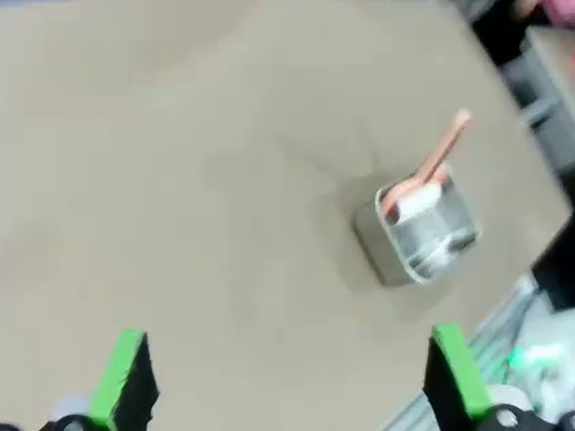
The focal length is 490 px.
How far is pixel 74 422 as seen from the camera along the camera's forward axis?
0.093m

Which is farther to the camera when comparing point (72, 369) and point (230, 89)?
point (230, 89)

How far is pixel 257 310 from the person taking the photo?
494mm

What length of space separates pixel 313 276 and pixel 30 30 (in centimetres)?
41.3

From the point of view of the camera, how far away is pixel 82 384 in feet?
1.237

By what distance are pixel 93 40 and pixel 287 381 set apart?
1.376 ft

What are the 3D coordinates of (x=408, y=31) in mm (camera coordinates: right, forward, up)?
(231, 876, 348)

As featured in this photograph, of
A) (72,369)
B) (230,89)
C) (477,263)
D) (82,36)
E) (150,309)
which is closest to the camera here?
(72,369)

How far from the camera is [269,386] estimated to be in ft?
1.545

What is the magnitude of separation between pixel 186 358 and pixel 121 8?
0.400m

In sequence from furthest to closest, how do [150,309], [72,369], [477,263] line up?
[477,263], [150,309], [72,369]

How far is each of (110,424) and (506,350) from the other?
0.985 meters

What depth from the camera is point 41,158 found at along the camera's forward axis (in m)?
0.420

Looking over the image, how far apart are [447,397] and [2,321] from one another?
0.367 m

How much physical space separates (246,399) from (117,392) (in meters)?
0.370

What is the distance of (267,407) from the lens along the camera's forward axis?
46.1 centimetres

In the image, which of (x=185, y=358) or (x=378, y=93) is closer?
(x=185, y=358)

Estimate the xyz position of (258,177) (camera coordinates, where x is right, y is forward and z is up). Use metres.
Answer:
(-0.032, 0.554, 0.043)

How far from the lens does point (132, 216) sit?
45.4cm

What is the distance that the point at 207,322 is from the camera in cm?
45.9

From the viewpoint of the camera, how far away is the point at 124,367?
0.389ft

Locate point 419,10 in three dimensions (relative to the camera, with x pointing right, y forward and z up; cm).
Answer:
(27.4, 93.8, 42.4)

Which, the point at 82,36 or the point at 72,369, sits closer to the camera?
the point at 72,369
